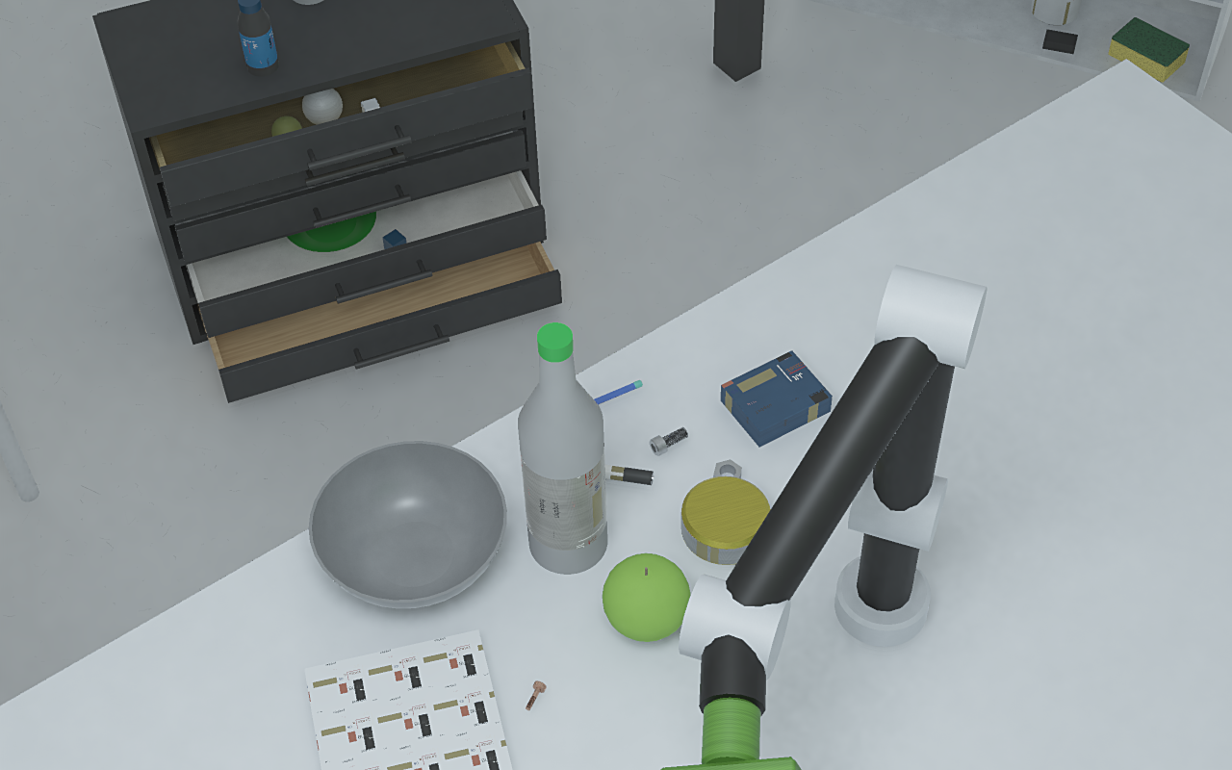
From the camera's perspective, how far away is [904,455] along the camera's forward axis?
153.5 centimetres

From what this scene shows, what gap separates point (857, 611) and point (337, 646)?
0.479 m

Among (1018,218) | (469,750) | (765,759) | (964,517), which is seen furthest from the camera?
(1018,218)

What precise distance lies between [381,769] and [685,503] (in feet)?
1.255

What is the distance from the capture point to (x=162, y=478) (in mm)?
2726

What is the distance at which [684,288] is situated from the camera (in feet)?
9.666

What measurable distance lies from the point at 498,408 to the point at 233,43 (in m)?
0.651

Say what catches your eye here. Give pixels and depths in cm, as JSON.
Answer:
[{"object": "battery", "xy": [628, 474], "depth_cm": 183.8}, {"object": "bolt", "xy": [667, 441], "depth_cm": 186.3}]

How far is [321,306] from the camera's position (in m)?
2.912

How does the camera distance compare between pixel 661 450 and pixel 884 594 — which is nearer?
pixel 884 594

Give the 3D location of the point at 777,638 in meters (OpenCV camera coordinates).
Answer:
(0.125, 0.196, 1.449)

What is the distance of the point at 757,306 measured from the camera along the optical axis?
199.3 centimetres

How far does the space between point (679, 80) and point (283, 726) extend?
6.003ft

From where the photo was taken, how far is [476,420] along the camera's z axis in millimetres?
2785

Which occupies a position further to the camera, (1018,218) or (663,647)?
(1018,218)

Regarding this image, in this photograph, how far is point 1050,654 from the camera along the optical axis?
171.5 cm

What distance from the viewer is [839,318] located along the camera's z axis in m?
1.981

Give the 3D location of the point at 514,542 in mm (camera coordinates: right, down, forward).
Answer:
(-98, 151, 1805)
